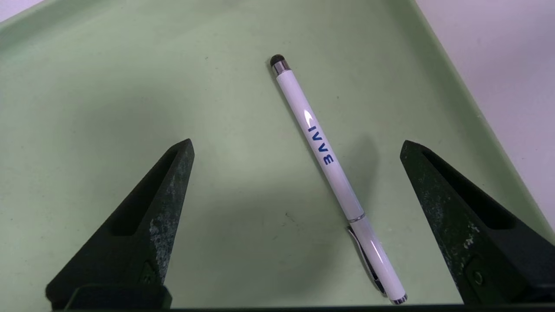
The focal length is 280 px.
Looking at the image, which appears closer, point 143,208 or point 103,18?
point 143,208

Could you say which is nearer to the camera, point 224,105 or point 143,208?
point 143,208

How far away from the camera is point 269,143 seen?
14.6cm

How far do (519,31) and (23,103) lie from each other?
272 mm

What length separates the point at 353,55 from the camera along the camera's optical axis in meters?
0.150

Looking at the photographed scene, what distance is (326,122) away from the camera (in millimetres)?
147

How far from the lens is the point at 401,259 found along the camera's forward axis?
14.4 centimetres

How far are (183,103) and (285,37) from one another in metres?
0.065

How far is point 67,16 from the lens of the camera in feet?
0.490

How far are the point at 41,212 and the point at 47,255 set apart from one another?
0.073ft

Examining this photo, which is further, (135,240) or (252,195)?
(252,195)

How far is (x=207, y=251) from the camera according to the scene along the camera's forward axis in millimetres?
143

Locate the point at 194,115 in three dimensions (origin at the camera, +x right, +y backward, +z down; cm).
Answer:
(-4.3, -14.7, -2.3)

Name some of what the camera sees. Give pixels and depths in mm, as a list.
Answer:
- slick green tray (109, 108): 147 mm
- pen (333, 173): 138 mm

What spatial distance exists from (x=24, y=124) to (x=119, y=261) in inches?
5.20

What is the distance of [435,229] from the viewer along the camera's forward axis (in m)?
0.098

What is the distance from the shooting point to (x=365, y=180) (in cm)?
14.6

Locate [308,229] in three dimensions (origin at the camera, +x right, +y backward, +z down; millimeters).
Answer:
(16, -144, 37)
